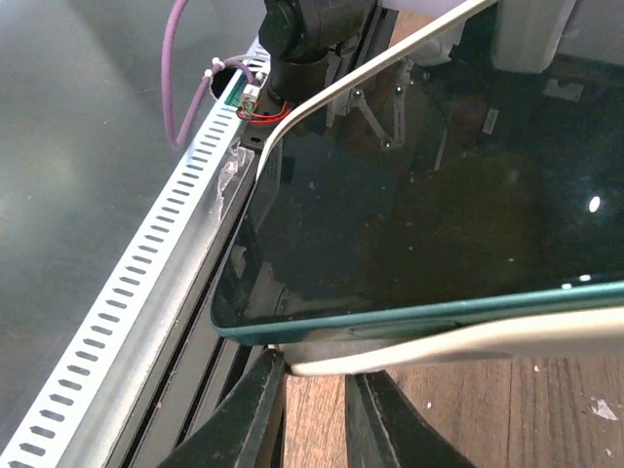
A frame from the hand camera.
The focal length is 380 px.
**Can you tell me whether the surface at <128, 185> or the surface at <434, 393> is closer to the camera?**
The surface at <434, 393>

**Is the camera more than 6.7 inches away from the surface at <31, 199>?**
Yes

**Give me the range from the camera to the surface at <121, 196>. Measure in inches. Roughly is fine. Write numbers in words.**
Fifteen inches

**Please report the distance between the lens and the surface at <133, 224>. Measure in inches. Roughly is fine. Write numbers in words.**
Fourteen inches

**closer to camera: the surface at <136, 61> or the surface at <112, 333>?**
The surface at <112, 333>

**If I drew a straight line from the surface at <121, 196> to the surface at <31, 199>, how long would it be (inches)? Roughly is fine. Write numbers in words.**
Three inches

